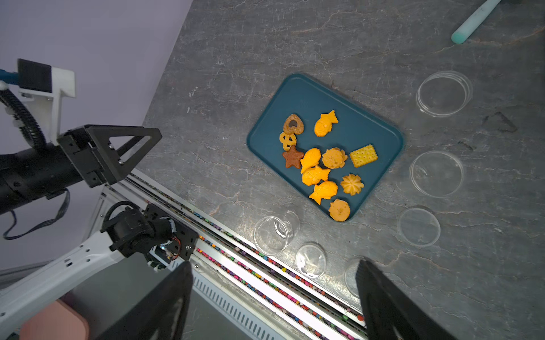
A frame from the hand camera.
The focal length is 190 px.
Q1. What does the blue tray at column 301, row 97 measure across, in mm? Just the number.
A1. 312

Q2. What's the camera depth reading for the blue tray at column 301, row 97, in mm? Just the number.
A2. 478

